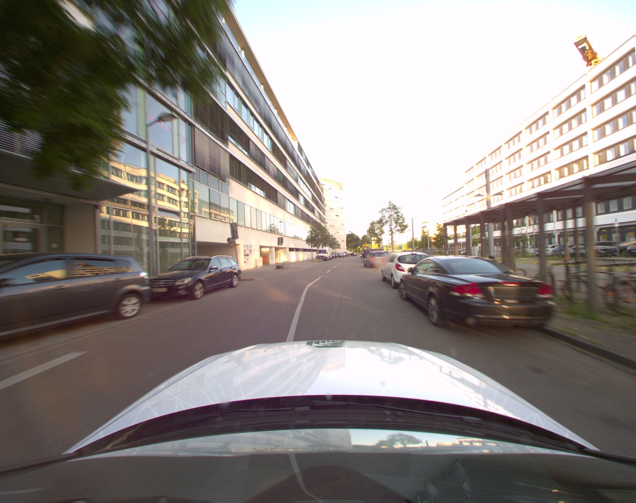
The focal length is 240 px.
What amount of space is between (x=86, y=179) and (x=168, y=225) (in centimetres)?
1152

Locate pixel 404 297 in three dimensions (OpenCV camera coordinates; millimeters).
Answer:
(2548, 1465, 7440)

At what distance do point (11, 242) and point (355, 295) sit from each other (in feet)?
39.5

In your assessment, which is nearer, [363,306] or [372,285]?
[363,306]

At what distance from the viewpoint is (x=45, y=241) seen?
9.18 m

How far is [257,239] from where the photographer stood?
25510mm

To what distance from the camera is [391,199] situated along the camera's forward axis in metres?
26.9

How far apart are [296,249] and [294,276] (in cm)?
3230

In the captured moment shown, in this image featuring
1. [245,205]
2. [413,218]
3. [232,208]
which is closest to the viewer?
[232,208]

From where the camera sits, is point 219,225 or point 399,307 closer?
point 399,307

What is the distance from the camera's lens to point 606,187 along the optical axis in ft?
18.7

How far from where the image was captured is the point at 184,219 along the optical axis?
49.2 feet

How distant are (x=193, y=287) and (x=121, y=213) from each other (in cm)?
788

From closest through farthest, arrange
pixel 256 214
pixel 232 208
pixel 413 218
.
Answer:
pixel 232 208 < pixel 256 214 < pixel 413 218

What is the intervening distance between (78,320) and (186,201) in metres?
11.8

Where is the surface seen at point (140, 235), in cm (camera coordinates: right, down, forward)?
(-910, -73, 1190)

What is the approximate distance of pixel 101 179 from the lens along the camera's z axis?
4866mm

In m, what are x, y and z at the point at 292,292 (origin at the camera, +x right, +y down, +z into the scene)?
(-1.20, 1.66, 9.35)

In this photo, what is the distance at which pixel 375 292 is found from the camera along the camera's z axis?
8.92 meters

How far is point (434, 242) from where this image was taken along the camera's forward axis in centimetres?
6126

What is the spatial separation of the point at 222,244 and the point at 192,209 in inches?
183

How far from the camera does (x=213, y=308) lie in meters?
6.92

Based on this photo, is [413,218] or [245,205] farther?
[413,218]
